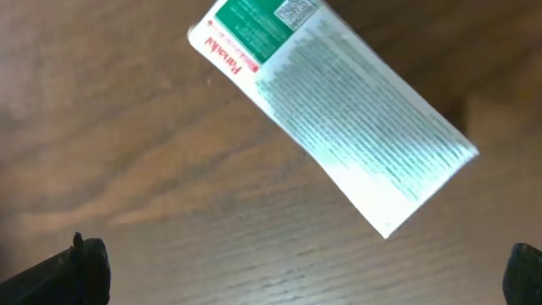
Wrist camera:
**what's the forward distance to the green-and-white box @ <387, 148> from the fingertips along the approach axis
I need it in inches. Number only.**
2.5

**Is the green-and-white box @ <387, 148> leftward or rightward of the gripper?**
right

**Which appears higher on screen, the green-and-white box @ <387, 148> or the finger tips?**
the green-and-white box @ <387, 148>

